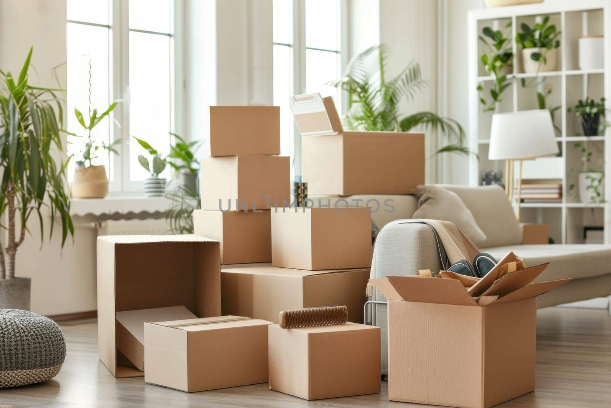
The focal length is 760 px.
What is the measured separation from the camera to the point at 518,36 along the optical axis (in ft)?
17.7

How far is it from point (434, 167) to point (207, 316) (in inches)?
132

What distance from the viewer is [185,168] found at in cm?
452

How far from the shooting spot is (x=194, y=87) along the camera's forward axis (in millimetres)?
4809

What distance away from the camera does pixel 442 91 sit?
6023 millimetres

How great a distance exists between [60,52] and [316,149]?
1.52m

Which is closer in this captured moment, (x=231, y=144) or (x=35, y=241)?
(x=231, y=144)

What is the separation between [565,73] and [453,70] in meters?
1.00

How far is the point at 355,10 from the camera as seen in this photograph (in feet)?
19.2

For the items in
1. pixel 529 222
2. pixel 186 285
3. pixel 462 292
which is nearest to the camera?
pixel 462 292

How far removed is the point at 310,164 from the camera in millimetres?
3709

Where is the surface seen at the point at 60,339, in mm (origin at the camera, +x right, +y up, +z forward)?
(-851, -469, 2629)

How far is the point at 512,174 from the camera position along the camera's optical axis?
4.97m

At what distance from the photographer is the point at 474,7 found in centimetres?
590

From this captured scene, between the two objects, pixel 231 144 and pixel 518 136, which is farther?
pixel 518 136

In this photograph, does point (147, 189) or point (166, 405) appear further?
point (147, 189)

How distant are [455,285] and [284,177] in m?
1.24

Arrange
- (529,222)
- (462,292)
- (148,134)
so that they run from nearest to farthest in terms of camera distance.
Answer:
(462,292) < (148,134) < (529,222)

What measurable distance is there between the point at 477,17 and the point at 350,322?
3.52 metres

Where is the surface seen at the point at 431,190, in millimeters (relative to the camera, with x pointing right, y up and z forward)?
(633, 65, 3809)

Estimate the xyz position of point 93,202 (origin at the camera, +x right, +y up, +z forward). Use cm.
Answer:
(-114, 1, 408)

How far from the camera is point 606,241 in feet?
16.7

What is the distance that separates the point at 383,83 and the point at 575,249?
2.12 metres
